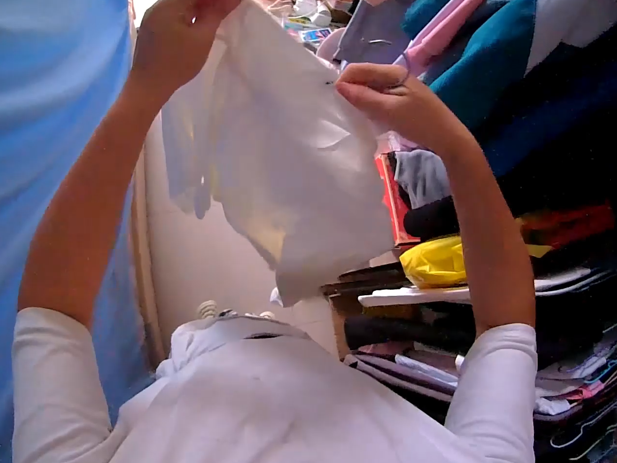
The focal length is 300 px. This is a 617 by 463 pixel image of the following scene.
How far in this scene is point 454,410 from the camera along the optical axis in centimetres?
23.0

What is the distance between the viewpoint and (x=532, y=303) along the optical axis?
0.24 meters

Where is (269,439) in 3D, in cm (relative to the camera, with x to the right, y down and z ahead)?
(-2.3, 14.7, 17.5)

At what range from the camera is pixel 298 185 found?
0.39 meters

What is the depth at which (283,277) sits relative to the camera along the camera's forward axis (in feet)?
2.14

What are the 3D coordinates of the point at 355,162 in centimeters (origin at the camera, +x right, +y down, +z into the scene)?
(5.1, -7.2, 30.7)

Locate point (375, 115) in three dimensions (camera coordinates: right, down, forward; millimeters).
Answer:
(62, -104, 253)

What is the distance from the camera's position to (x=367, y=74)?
230mm

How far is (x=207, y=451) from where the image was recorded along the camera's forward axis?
0.15m

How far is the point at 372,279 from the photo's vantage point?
112.6cm

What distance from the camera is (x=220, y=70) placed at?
0.860 feet

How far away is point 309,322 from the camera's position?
123.1cm
